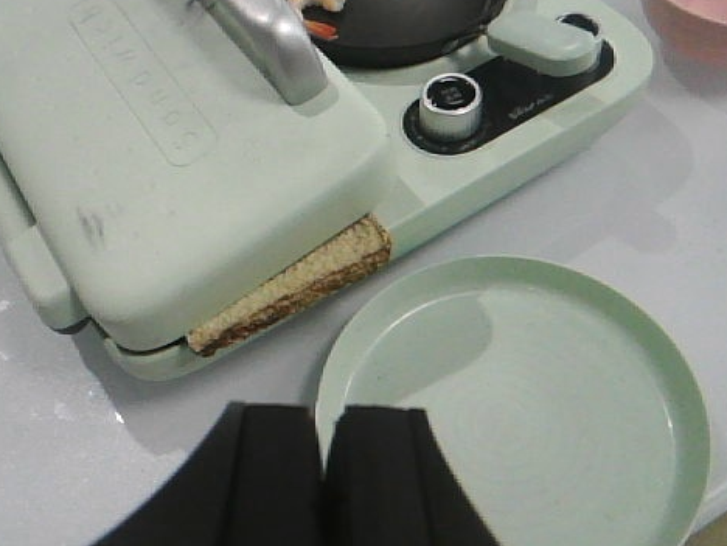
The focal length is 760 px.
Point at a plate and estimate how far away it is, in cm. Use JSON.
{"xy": [561, 399], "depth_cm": 38.6}
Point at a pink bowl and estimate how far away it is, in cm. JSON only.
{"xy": [723, 7], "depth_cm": 51.9}
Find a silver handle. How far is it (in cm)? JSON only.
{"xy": [253, 13], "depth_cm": 34.6}
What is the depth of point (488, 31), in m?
0.413
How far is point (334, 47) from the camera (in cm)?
44.4
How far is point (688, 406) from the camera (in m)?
0.366
